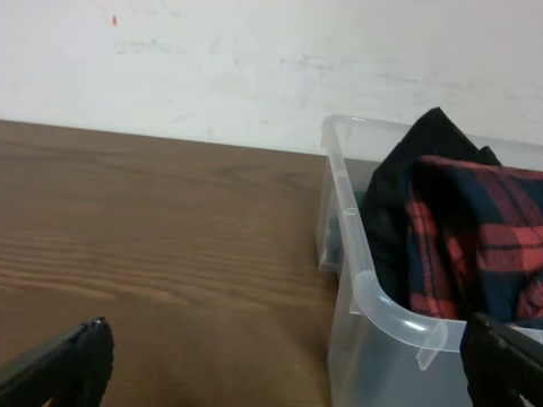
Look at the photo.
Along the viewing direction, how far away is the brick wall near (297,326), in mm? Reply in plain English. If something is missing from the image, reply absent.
absent
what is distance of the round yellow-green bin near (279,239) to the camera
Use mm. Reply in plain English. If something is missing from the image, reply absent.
absent
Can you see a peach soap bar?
no
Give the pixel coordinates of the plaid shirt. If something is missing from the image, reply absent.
(503,250)
